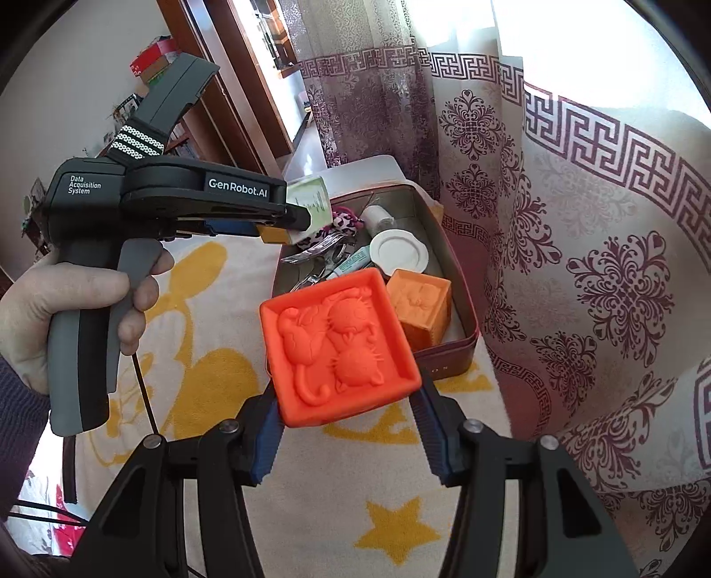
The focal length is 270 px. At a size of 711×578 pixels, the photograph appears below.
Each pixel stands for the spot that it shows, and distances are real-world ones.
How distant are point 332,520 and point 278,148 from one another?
2.895 meters

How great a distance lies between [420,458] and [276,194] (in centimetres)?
21.5

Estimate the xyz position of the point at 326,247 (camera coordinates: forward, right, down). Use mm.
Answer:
(312, -27, -65)

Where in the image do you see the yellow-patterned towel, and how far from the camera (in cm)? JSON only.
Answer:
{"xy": [311, 503], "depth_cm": 18.6}

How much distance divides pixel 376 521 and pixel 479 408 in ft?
0.421

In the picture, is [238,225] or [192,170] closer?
[192,170]

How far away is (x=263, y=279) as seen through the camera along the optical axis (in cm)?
37.7

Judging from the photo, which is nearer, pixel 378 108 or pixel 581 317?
pixel 581 317

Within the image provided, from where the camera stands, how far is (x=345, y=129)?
1.653 feet

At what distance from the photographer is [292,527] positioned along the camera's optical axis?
173 millimetres

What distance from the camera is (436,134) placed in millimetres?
526

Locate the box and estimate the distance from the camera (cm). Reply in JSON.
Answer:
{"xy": [313, 202], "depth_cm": 19.3}

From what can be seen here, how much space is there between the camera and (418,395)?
93mm

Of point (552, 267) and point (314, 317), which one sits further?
point (552, 267)

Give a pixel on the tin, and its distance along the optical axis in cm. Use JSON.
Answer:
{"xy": [449, 356], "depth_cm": 19.6}

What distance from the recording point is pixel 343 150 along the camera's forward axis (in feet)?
1.841

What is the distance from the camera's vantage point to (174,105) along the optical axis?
8.8 centimetres

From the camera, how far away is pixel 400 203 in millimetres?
353

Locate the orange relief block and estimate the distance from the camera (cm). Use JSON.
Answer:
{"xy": [340, 347], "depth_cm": 9.7}

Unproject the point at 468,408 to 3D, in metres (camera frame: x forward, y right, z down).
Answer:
(0.205, 0.101, 0.090)

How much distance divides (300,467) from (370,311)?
185 millimetres
